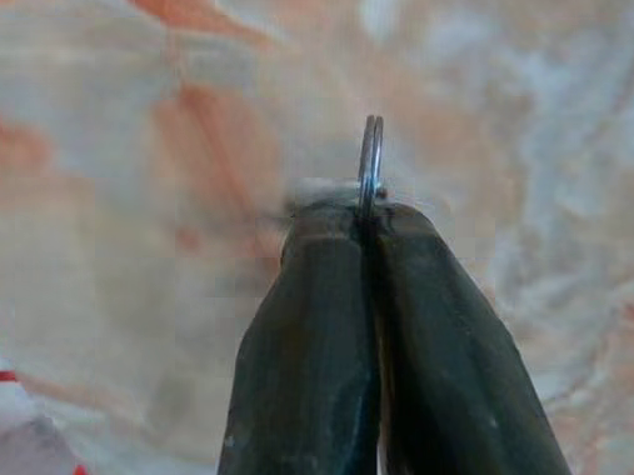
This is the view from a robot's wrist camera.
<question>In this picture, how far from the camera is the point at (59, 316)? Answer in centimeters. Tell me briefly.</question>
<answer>Looking through the camera, the point at (59, 316) is about 22.0 cm away.</answer>
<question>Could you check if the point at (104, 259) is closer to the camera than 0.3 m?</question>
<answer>Yes</answer>
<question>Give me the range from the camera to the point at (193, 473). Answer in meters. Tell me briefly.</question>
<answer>The camera sees the point at (193, 473) at a depth of 0.311 m.</answer>
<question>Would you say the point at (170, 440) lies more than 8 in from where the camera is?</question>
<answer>Yes</answer>
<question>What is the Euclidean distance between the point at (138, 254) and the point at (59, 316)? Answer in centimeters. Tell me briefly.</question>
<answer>The distance from the point at (138, 254) to the point at (59, 316) is 5.6 cm.</answer>
